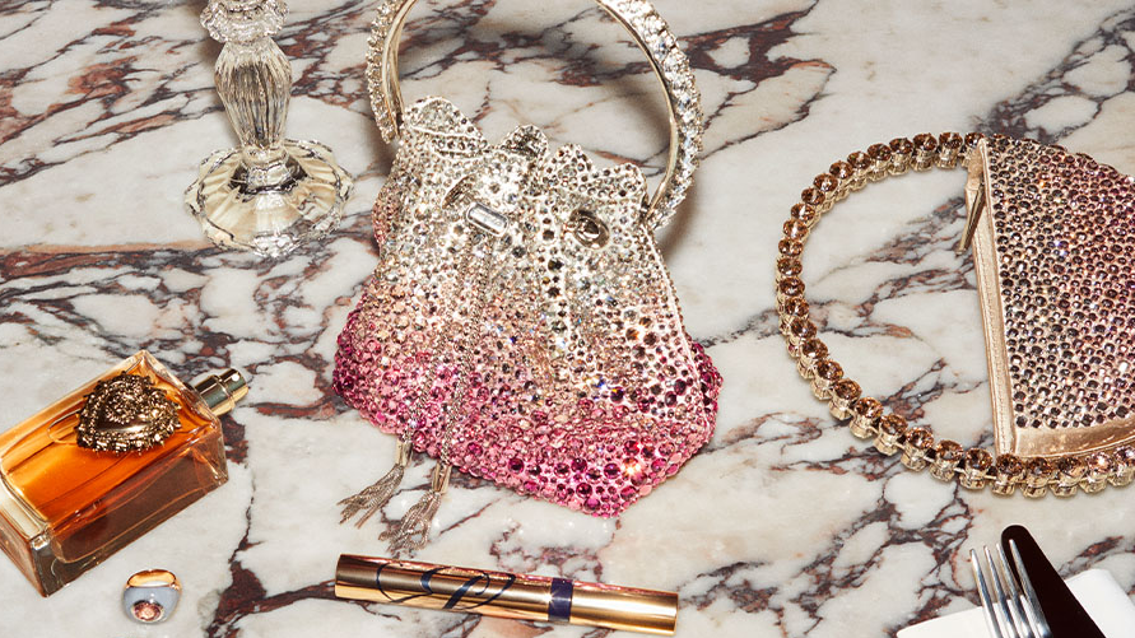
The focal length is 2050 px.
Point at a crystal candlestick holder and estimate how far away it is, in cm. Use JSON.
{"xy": [257, 105], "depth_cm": 90.1}
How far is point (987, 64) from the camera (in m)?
1.008
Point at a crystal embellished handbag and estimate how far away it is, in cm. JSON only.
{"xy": [522, 283], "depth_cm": 79.8}
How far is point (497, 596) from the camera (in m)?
0.785
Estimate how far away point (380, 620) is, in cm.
79.6
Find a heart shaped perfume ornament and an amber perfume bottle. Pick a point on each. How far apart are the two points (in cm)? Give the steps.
Heart shaped perfume ornament: pixel (126, 415), depth ≈ 79.9 cm
Amber perfume bottle: pixel (99, 467), depth ≈ 79.8 cm
Difference in the image plane ≈ 2.3 cm
Depth difference = 79.9 − 79.8 = 0.1 cm
Total distance = √(difference in the image plane² + depth difference²) = √(2.3² + 0.1²) = 2.3 cm
